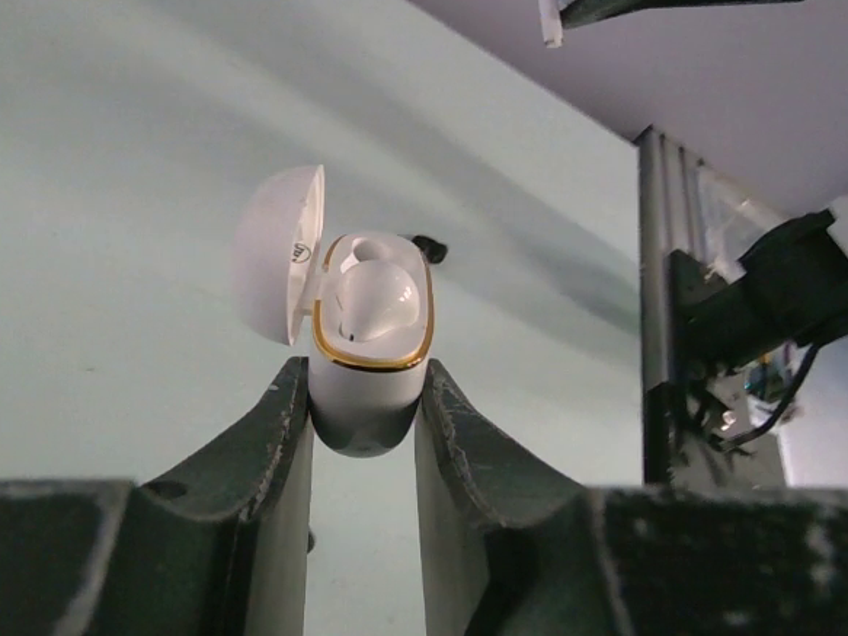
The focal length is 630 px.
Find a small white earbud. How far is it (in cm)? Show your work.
Position in the image: (376, 288)
Edge pixels: (338, 303), (418, 296)
Size in the image = sqrt((418 - 338)^2 + (303 - 296)^2) = 80 px
Actual size: about 1.4 cm
Distance = focal length * actual size / size in the image = 630 * 1.4 / 80 = 11.0 cm
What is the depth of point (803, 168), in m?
0.733
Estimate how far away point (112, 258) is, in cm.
34.4
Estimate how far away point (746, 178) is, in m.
0.761
